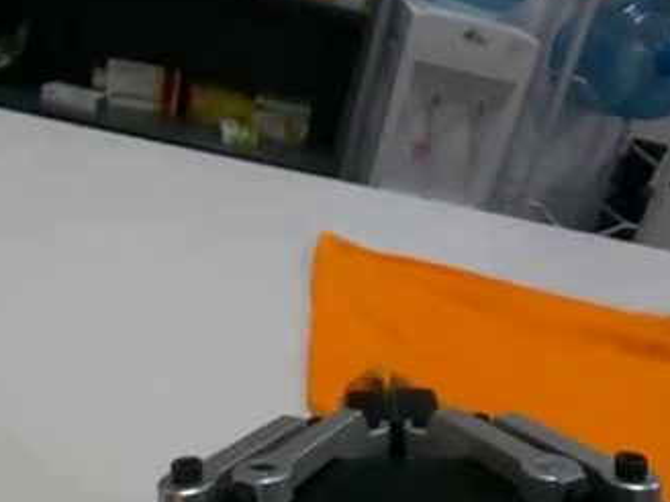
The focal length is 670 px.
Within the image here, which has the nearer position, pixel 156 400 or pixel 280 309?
pixel 156 400

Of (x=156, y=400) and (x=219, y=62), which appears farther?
(x=219, y=62)

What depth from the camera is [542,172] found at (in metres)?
1.96

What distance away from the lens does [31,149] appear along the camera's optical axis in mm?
556

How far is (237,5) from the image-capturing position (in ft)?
5.56

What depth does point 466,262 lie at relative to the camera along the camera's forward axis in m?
0.56

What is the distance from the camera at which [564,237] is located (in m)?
0.66

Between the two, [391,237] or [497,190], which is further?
[497,190]

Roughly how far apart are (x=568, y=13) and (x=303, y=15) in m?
0.66

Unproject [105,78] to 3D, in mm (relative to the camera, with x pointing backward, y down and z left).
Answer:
(-1653, -424, 563)

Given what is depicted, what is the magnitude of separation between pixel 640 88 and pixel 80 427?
1.42 metres

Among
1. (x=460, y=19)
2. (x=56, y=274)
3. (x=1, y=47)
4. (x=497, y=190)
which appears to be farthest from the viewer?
(x=497, y=190)

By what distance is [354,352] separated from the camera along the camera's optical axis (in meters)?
0.40

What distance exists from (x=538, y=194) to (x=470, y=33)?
729mm

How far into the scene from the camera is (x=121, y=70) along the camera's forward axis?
1655mm

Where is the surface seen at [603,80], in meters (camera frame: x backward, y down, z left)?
(-1.473, -0.382, -0.603)

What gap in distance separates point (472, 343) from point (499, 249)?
0.580 feet

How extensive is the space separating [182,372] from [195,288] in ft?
0.28

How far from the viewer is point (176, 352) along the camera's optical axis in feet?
1.22

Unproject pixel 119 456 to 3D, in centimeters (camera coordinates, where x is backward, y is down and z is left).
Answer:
(-30.0, 9.0, 9.5)

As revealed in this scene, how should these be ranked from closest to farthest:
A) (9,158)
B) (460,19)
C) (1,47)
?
1. (9,158)
2. (460,19)
3. (1,47)

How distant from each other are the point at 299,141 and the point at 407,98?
370 millimetres

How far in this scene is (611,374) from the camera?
444 mm
